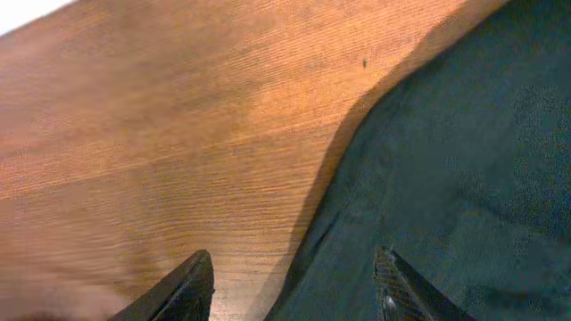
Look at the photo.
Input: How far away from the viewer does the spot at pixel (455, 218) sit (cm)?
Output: ~18.3 cm
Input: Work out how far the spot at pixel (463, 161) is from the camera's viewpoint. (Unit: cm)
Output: ~17.9 cm
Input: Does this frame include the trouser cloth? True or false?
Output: true
